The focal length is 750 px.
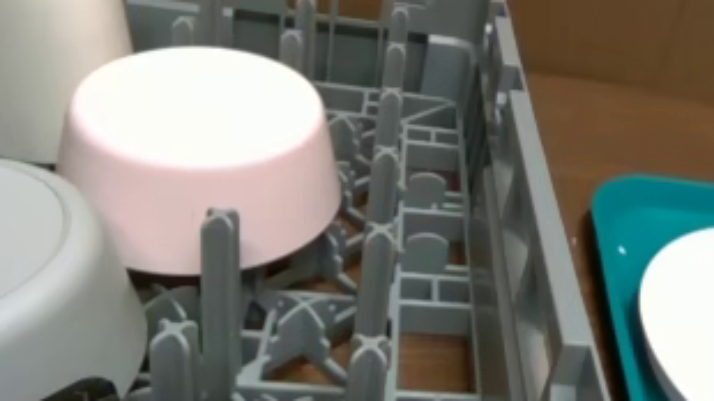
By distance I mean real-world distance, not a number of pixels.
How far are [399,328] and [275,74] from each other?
12.6cm

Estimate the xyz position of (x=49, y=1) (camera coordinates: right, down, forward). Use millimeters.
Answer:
(-123, -82, 324)

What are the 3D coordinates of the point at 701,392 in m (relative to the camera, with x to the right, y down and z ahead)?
(0.151, 0.085, 0.313)

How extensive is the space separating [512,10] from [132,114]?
0.372 metres

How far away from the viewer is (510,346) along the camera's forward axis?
0.256 m

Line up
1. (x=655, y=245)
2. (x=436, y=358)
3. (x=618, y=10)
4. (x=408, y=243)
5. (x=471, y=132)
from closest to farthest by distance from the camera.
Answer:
1. (x=436, y=358)
2. (x=408, y=243)
3. (x=655, y=245)
4. (x=471, y=132)
5. (x=618, y=10)

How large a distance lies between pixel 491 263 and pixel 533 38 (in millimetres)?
338

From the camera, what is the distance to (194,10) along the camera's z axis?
48.7 centimetres

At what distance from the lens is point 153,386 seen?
8.95 inches

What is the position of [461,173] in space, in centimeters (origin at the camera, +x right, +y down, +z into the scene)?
(6.2, -1.6, 43.3)

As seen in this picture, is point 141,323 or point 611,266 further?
point 611,266

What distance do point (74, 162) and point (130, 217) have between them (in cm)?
3.1

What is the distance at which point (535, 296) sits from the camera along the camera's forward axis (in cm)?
24.6

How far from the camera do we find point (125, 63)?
0.332m

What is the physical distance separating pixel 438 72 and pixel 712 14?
247mm

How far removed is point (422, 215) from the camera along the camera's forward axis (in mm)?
391

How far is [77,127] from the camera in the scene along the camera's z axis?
295 mm

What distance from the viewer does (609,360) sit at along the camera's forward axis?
0.338 metres

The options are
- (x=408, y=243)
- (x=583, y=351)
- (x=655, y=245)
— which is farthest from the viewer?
(x=655, y=245)

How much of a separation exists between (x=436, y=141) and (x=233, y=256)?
217mm

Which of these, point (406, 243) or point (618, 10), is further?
point (618, 10)

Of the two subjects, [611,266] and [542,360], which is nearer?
[542,360]

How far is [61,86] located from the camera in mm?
344
